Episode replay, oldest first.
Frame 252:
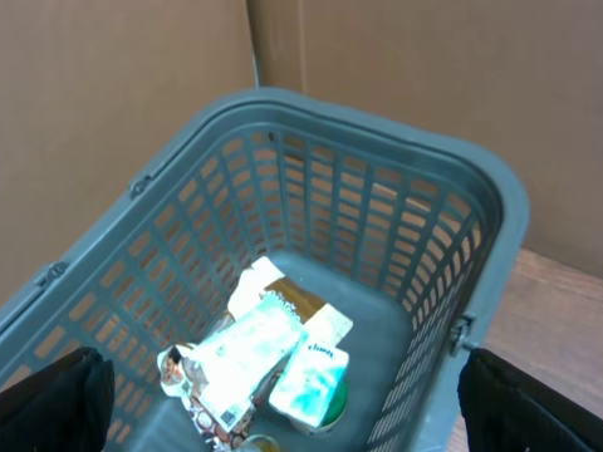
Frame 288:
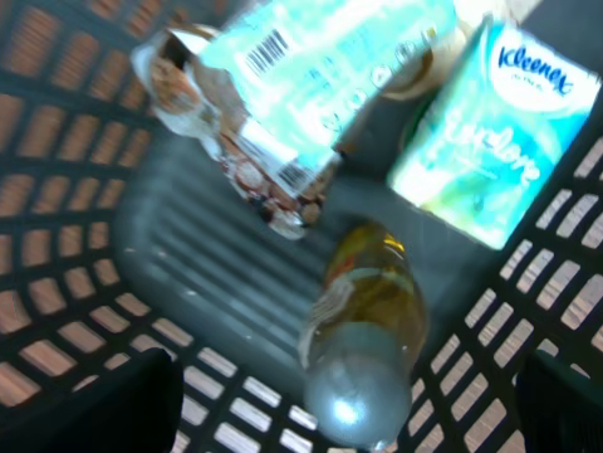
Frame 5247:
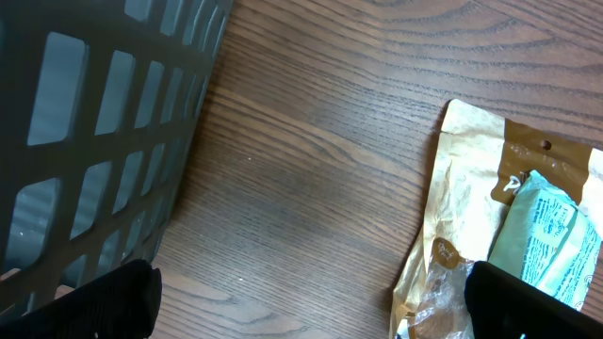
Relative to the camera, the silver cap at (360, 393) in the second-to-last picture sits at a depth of 10.4 centimetres.
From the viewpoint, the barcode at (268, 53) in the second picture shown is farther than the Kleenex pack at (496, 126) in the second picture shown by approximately 6.0 centimetres.
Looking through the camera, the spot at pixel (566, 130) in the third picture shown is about 22.7 centimetres away.
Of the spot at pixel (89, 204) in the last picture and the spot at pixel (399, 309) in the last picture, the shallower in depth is the spot at pixel (89, 204) in the last picture.
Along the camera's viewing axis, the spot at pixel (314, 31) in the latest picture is 22.3 centimetres out.
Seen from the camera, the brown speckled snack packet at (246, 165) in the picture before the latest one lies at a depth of 25.6 centimetres.
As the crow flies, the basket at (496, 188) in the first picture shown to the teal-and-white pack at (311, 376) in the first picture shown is 22.7 centimetres.
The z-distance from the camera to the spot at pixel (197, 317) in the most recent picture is 27.3 centimetres.
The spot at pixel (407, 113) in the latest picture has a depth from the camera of 23.0 centimetres.
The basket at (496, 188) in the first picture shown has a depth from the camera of 32.3 centimetres.
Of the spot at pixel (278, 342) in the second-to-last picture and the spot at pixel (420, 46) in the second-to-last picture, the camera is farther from the spot at pixel (278, 342) in the second-to-last picture.
